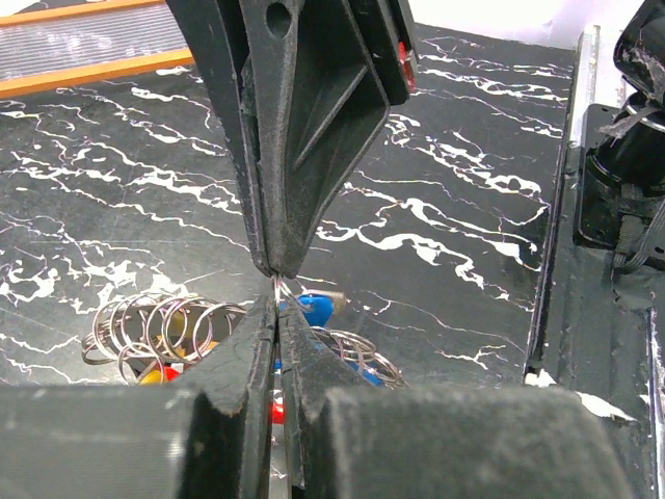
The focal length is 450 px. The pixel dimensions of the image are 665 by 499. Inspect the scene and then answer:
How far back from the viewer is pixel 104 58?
483 millimetres

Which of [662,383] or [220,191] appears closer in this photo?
[662,383]

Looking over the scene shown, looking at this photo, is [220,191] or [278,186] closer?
[278,186]

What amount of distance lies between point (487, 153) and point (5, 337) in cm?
41.5

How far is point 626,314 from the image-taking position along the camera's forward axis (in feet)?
1.067

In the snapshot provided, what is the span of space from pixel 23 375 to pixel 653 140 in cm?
47.3

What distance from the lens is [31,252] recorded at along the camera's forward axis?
1.037 ft

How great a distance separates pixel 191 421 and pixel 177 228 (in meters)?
0.328

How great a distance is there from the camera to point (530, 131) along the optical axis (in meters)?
0.456

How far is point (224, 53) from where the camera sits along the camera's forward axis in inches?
5.41

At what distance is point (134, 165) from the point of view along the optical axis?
15.19 inches

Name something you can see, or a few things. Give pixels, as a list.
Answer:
- keyring [163,327]

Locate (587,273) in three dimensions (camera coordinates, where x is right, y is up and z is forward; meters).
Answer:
(0.185, -0.018, 0.347)

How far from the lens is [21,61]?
1.531 ft

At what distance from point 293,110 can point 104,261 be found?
0.240 meters

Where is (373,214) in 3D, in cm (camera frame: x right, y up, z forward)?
(3.2, 2.8, 36.7)

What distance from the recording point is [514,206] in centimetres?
38.5

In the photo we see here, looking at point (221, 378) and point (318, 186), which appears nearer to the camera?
point (221, 378)
